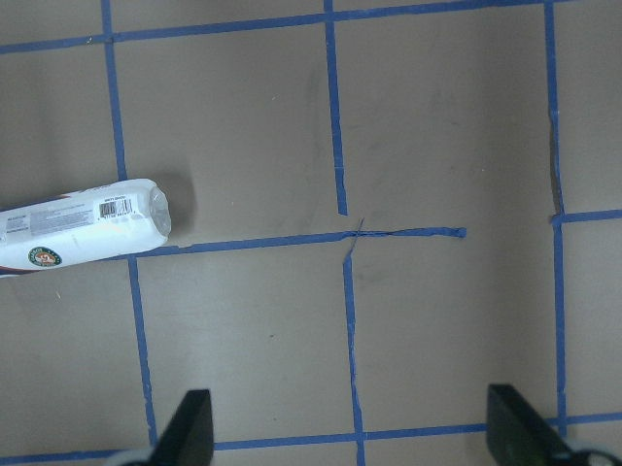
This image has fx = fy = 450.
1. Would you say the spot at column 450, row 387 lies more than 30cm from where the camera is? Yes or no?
Yes
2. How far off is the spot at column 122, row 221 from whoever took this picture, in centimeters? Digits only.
43.7
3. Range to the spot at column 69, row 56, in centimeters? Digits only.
49.2
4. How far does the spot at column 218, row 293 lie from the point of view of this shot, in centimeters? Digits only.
51.7
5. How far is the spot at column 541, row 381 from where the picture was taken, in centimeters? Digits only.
52.3
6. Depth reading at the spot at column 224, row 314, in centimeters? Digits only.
51.9
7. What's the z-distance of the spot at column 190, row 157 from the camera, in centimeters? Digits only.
50.2
